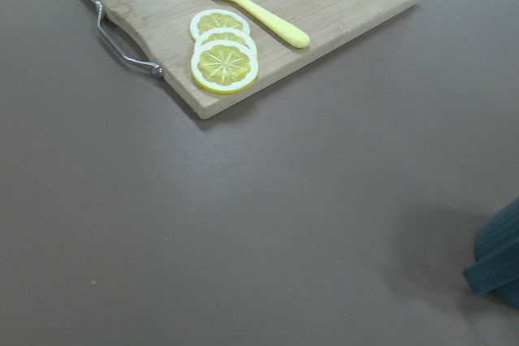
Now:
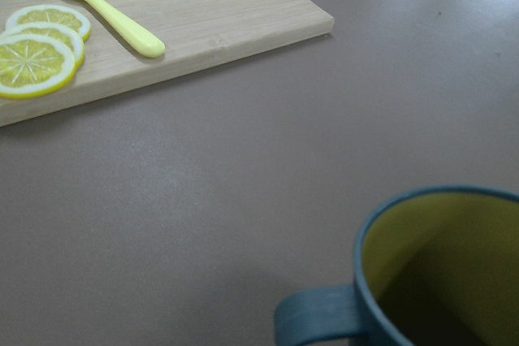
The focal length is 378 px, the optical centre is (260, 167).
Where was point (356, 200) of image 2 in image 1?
[470, 148]
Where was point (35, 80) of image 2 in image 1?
[236, 78]
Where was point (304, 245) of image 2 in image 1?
[442, 184]
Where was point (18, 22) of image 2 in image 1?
[199, 28]
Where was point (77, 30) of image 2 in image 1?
[243, 31]
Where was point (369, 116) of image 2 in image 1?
[466, 79]
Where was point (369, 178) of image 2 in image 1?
[476, 131]
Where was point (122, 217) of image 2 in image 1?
[318, 172]
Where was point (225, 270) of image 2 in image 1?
[395, 203]
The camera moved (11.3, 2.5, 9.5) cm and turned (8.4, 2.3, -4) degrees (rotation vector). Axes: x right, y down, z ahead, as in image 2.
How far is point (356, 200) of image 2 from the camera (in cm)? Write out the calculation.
In image 1: (470, 148)
Lens distortion: small
Without the rotation = (470, 148) rotated by (-8.4, -2.3, 4) degrees = (451, 217)
Shift in x = 451 - 356 = 95 px
Pixels from centre = 451 - 260 = 191 px
Depth = (focal length * move right - pixels from centre * move ahead) / shift = (378 * 11.3 - 191 * 9.5) / 95 = (4271.4 - 1814.5) / 95 = 2456.9 / 95 = 25.9 cm
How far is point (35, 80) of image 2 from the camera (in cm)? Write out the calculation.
In image 1: (236, 78)
Lens distortion: small
Without the rotation = (236, 78) rotated by (-8.4, -2.3, 4) degrees = (226, 133)
Shift in x = 226 - 35 = 191 px
Pixels from centre = 226 - 260 = -34 px
Depth = (focal length * move right - pixels from centre * move ahead) / shift = (378 * 11.3 - (-34) * 9.5) / 191 = (4271.4 - (-323)) / 191 = 4594.4 / 191 = 24.1 cm
